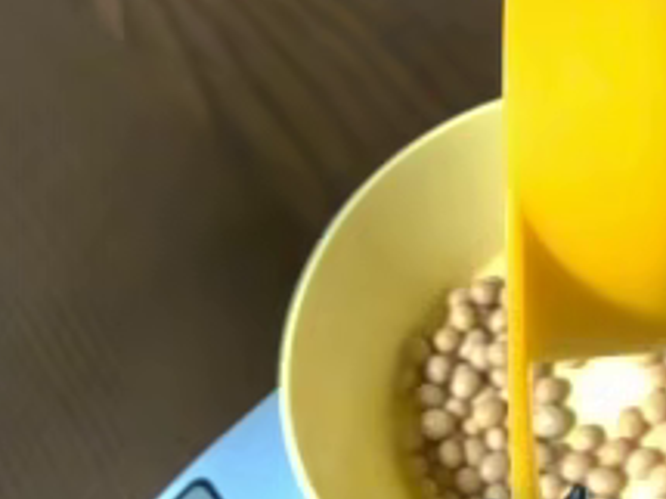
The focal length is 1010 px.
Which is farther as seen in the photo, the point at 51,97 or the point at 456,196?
the point at 51,97

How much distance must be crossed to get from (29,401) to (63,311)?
3.3cm

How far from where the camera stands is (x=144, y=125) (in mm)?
399

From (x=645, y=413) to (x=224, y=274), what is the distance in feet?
0.55

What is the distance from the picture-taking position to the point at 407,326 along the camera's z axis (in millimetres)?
238

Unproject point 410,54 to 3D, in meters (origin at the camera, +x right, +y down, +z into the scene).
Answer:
(0.029, -0.071, 0.366)

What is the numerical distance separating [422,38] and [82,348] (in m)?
0.16

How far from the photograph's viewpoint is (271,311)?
329mm

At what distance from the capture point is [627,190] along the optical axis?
0.11 meters

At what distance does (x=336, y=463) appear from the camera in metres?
0.21

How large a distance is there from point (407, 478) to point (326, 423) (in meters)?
0.02

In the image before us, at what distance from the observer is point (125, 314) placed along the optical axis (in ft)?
1.15

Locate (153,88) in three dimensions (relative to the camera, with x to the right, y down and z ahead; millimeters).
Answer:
(-67, -63, 408)

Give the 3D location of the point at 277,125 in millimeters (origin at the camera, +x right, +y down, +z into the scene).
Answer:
(-18, -45, 372)

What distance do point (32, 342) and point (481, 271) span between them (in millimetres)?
179

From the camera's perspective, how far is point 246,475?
274 millimetres

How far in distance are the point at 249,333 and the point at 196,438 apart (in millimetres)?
36

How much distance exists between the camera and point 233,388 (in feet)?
1.05

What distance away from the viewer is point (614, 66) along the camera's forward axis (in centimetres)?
10.7
